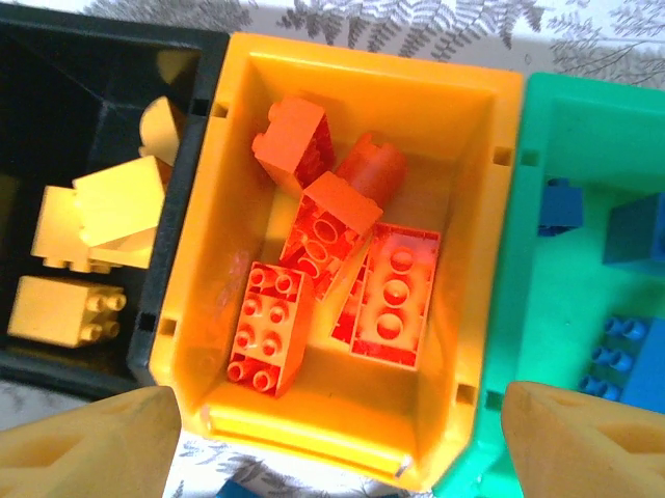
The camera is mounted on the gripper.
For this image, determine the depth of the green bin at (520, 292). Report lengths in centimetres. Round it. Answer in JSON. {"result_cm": 14}
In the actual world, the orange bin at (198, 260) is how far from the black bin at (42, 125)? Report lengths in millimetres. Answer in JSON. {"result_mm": 137}
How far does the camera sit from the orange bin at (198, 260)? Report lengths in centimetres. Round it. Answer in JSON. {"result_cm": 16}
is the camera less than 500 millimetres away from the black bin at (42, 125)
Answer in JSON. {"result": true}
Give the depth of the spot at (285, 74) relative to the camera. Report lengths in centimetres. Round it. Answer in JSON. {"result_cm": 17}
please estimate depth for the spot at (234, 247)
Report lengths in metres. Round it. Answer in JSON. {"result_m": 0.19}
